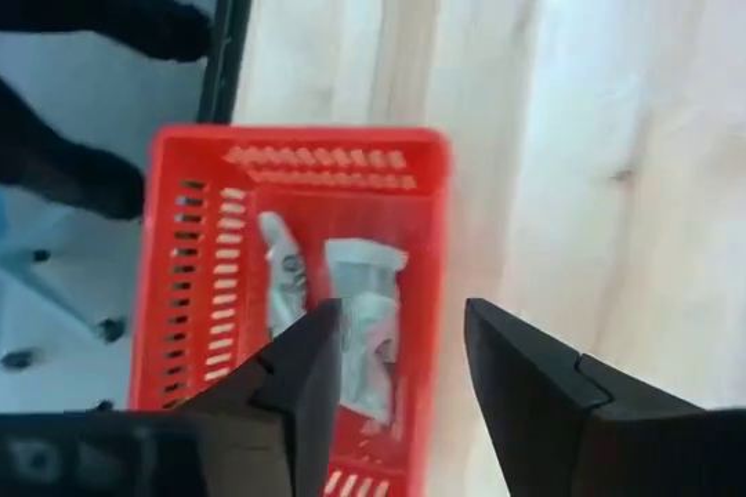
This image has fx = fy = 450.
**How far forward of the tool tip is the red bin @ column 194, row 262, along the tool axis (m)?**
Approximately 0.078 m

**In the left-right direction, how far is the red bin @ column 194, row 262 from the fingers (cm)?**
Left 8.5 cm

